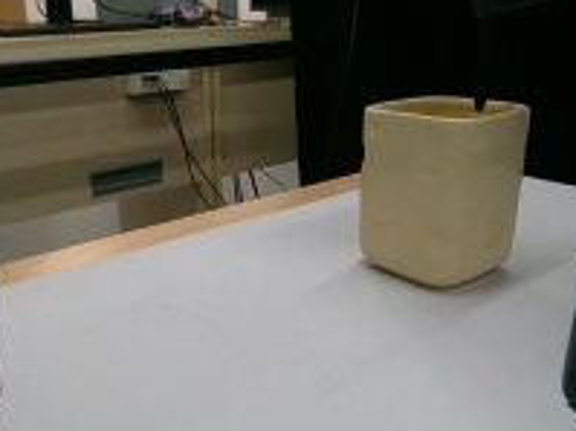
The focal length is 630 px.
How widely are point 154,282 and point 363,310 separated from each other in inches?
5.57

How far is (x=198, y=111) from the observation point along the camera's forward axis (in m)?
1.70

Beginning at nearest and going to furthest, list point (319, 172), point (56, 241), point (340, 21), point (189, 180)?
point (340, 21) < point (319, 172) < point (189, 180) < point (56, 241)

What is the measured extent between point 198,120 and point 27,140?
0.47 metres

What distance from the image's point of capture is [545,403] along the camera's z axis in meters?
0.30

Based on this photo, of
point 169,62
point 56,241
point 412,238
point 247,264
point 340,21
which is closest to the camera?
point 412,238

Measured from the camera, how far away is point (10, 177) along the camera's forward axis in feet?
4.67

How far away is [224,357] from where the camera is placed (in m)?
0.33

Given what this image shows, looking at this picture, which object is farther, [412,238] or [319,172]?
[319,172]

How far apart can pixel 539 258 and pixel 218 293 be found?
23.2 cm

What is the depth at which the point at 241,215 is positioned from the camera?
629mm

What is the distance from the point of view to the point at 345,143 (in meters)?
1.58

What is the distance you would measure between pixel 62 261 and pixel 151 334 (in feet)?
0.63

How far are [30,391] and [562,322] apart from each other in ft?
0.97

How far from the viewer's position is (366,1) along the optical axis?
144.9 centimetres

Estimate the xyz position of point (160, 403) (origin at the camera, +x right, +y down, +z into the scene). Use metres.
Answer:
(-0.061, 0.089, 0.289)

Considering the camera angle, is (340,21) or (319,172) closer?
(340,21)

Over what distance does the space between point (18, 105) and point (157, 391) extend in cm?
126.3

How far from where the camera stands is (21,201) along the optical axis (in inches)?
57.36

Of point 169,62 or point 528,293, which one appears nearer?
point 528,293

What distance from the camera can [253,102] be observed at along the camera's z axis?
1.81m

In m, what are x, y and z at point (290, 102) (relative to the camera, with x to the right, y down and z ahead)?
(0.002, -0.332, 1.897)

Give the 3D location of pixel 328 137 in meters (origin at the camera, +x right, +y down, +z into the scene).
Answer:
(0.094, -0.192, 1.596)
